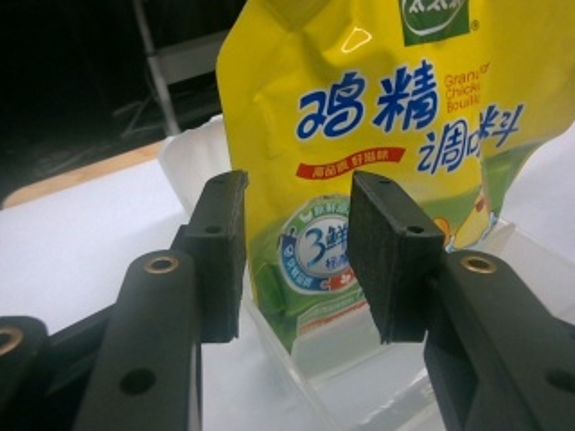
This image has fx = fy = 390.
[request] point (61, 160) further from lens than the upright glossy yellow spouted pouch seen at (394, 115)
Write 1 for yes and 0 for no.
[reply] 1
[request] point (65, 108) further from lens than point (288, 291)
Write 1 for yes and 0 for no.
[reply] 1
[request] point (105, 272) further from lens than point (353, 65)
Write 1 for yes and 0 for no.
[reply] 1
